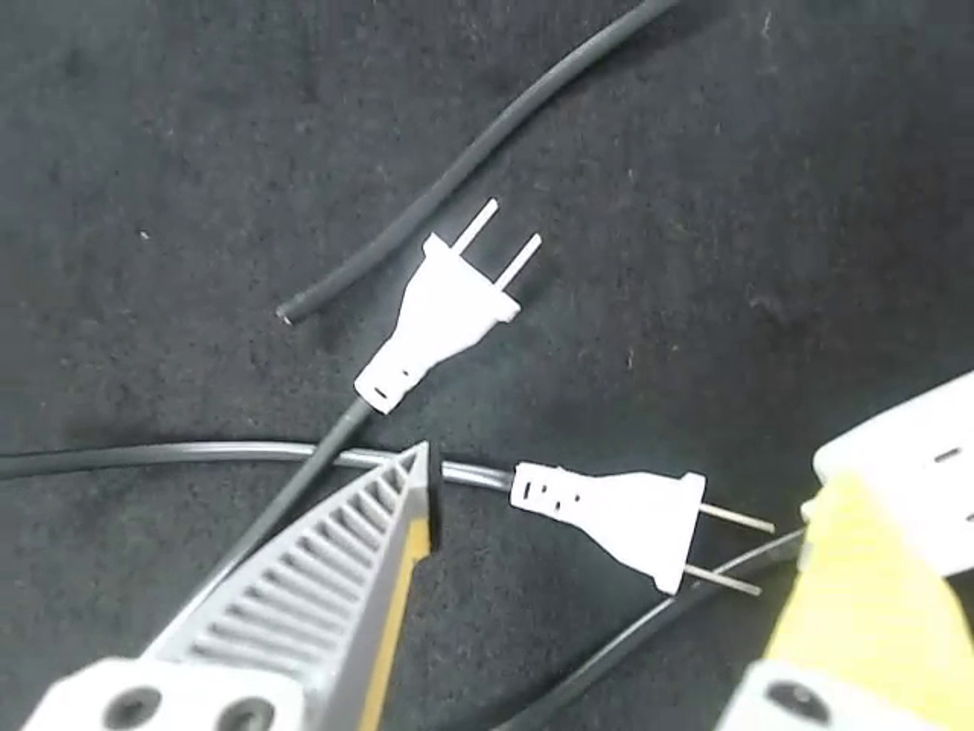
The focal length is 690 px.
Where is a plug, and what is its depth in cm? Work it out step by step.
Location: (454, 305)
Edge pixels: (406, 290), (488, 331)
Apparent size = √((488 − 406)² + (331 − 290)²) = 92 px
Real size ≈ 2.0 cm
Depth = focal length × real size / apparent size = 690 × 2.0 / 92 = 15.0 cm
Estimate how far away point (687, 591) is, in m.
0.146
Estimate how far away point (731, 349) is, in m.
0.150
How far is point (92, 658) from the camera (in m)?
0.161
